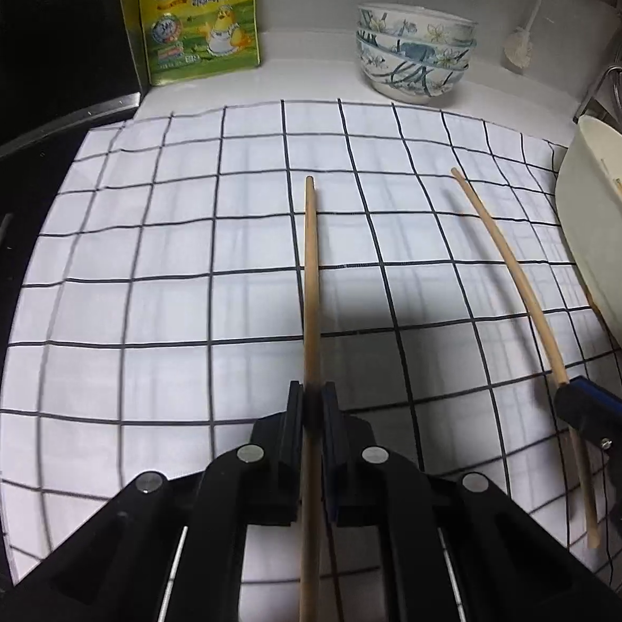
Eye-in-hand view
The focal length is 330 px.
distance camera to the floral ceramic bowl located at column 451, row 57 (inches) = 8.0
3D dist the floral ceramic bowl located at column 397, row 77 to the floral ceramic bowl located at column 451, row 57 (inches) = 2.2
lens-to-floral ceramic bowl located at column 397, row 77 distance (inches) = 9.3
